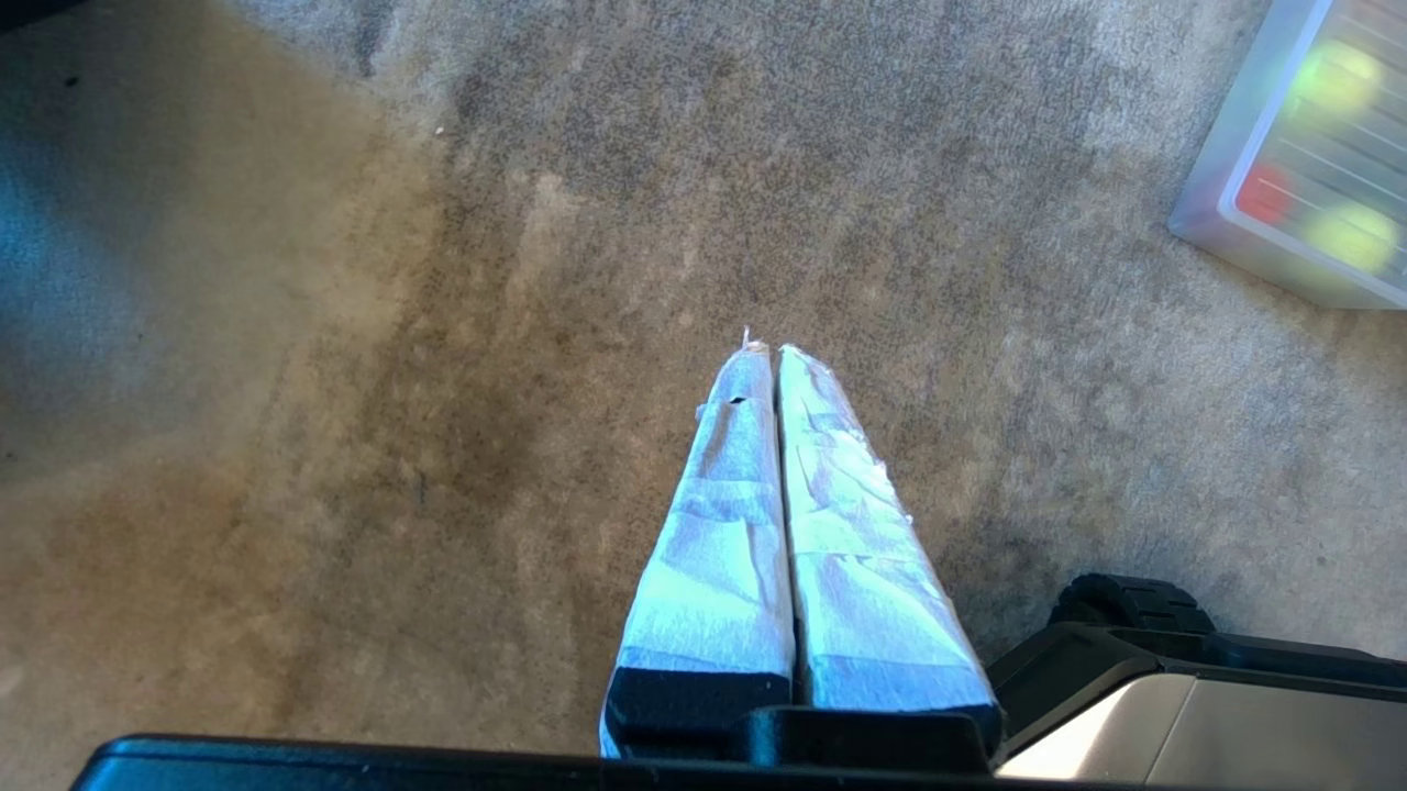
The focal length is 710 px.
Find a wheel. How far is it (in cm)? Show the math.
Pixel: (1106, 600)
Opposite edges: (1059, 597), (1200, 607)
Size in pixels = √((1200 − 1059)² + (607 − 597)²) = 141 px
True size ≈ 10.4 cm
Depth = focal length × true size / size in pixels = 710 × 10.4 / 141 = 52.4 cm
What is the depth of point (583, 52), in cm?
56.5
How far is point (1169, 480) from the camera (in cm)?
58.6
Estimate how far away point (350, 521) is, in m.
0.570
